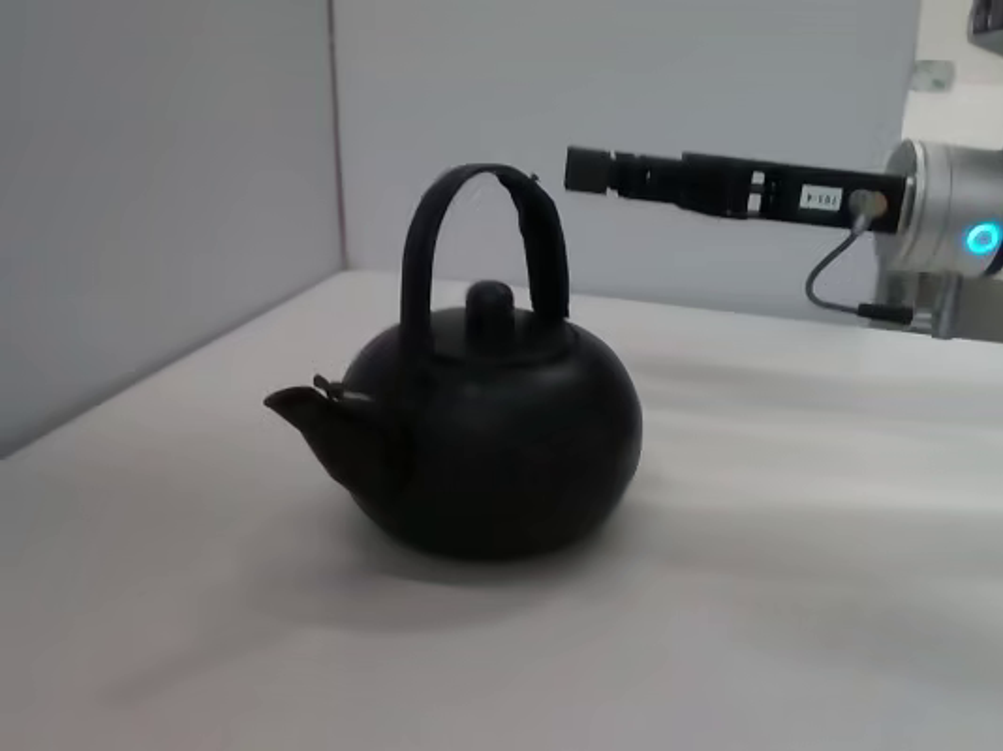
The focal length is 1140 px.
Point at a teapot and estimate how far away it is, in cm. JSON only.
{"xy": [481, 430], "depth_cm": 44.5}
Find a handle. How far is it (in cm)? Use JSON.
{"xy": [536, 207], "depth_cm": 48.7}
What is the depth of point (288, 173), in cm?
77.3
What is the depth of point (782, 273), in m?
0.815
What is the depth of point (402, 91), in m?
0.810
